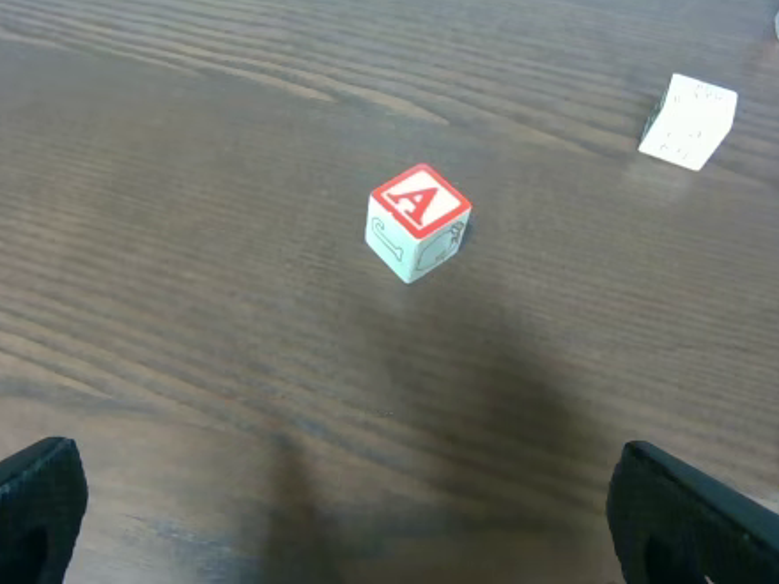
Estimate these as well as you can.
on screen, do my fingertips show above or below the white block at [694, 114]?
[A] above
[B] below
[B]
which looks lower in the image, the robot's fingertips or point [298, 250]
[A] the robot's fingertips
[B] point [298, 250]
[A]
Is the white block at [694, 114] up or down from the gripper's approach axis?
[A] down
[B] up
[B]
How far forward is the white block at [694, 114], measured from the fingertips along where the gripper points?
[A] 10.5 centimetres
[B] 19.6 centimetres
[B]
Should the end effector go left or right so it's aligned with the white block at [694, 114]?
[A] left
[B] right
[B]
